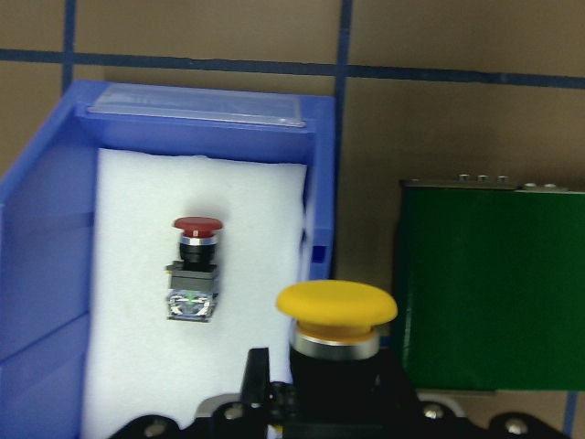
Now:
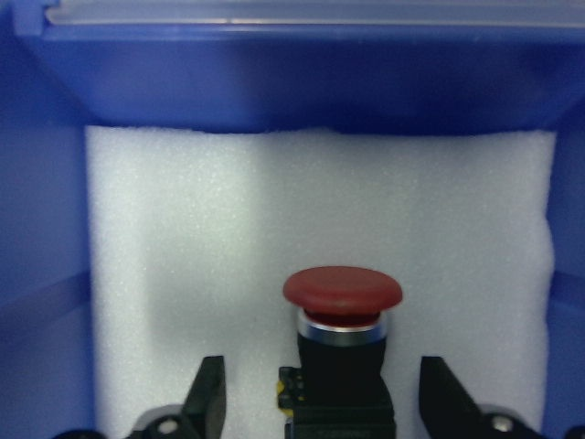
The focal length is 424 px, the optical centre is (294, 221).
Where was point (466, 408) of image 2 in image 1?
on the gripper
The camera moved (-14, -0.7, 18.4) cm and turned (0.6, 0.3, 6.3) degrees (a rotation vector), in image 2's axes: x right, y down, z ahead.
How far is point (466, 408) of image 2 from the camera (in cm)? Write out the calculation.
In image 1: it moves with the camera, so can't triangulate
Depth ≈ 11.5 cm
